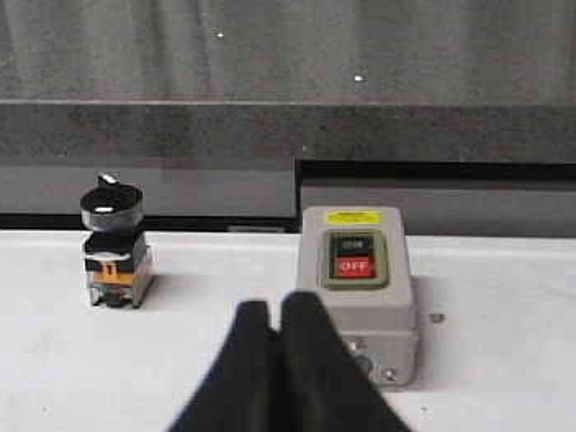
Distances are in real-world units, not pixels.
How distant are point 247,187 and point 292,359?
1.483 ft

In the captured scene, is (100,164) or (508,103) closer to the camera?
(508,103)

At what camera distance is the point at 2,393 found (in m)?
0.413

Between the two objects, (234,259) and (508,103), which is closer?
(508,103)

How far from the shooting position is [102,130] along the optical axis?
51.3 cm

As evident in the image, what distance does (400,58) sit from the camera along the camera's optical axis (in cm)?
57.6

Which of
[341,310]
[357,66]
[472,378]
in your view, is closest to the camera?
[341,310]

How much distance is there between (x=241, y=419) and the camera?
82 millimetres

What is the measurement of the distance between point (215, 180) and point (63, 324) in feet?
0.459

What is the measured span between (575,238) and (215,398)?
491mm

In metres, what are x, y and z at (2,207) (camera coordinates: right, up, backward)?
(-0.199, 0.006, -0.561)

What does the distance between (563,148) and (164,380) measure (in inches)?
10.70

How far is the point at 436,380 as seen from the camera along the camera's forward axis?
414 millimetres

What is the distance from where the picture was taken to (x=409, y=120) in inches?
19.41

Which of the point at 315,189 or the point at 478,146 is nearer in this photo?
the point at 478,146

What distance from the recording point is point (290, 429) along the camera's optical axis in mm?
91

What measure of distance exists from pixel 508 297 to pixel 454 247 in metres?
0.060

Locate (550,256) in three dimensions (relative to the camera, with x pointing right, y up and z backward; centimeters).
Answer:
(16.5, -2.4, -51.6)

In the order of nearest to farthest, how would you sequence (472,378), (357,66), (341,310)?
(341,310)
(472,378)
(357,66)

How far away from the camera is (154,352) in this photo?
439mm

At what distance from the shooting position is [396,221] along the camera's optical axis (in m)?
0.454

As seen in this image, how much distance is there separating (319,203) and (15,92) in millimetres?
216

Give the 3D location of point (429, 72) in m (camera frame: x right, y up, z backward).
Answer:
(0.096, 0.097, -0.543)
